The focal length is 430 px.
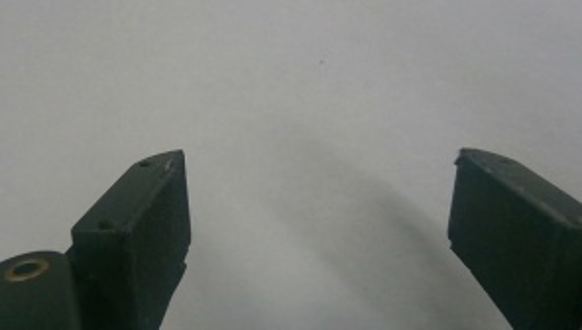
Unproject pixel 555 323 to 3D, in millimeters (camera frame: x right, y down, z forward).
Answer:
(46, 28, 73)

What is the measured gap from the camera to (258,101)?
15.6 centimetres

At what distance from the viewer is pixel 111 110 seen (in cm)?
16.8

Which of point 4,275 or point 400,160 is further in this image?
point 400,160

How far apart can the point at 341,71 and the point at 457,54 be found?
39 millimetres

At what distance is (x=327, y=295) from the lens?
0.417 feet

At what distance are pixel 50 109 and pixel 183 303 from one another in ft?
0.331

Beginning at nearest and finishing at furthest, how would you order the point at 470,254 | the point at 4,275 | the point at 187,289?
the point at 4,275
the point at 470,254
the point at 187,289

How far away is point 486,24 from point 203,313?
0.441ft

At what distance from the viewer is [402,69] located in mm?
148

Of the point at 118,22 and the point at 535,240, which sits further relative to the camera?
the point at 118,22

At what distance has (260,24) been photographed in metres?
0.167

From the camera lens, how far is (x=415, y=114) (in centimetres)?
14.1

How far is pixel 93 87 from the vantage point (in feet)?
0.571

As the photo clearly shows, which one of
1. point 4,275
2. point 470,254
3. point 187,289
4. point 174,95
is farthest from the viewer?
point 174,95

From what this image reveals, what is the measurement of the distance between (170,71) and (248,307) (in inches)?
3.76

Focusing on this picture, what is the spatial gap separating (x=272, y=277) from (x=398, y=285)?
3.8 centimetres

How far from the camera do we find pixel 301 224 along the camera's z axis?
13.6cm

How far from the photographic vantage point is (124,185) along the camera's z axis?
0.275 ft

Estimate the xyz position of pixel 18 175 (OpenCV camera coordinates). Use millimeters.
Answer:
(-107, 4, 167)

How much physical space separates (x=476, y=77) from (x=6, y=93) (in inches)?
7.36

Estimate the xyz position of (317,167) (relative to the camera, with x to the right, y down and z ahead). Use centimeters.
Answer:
(0.9, 0.1, 14.2)

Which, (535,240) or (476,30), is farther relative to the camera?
(476,30)
